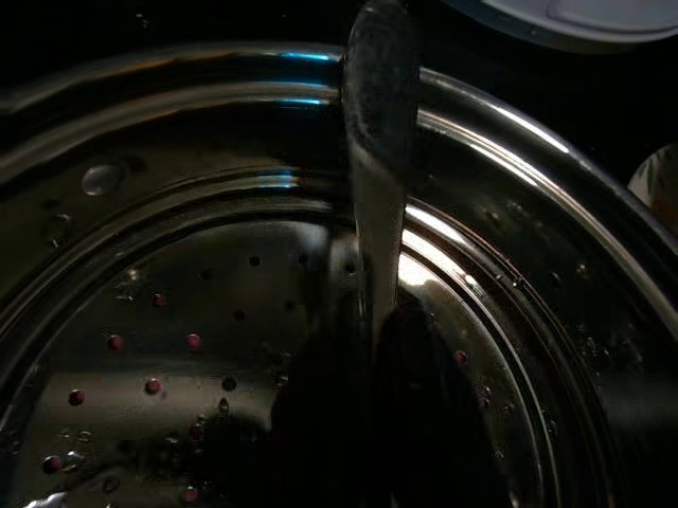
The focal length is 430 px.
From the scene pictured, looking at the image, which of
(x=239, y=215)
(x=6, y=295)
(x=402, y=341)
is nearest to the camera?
(x=402, y=341)

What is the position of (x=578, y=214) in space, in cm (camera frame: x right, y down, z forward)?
(7.6, -1.1, 13.8)

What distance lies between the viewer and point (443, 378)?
2.65 inches

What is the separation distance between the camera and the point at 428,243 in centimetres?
15.0

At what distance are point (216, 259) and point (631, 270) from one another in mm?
128

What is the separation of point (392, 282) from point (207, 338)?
0.072 meters

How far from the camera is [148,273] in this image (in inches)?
5.34

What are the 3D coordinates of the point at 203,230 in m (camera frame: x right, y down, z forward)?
(-0.046, -0.006, 0.142)

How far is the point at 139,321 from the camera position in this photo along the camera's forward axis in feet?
0.430

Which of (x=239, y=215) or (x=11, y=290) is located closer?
(x=11, y=290)

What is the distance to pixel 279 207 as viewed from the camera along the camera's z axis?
148 millimetres

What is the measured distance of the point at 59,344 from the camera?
123mm

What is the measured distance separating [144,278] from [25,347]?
3.5 cm

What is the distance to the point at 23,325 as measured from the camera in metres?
0.119

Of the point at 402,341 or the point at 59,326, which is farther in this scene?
the point at 59,326

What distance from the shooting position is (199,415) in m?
0.122

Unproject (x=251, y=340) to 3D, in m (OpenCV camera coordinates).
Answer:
(-0.028, 0.028, 0.133)

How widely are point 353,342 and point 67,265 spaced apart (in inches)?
3.61

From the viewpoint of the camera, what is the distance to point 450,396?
0.215 ft

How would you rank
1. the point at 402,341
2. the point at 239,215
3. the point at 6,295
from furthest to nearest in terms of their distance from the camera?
1. the point at 239,215
2. the point at 6,295
3. the point at 402,341

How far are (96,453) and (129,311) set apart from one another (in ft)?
0.130

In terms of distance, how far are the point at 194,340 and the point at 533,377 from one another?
4.31 inches
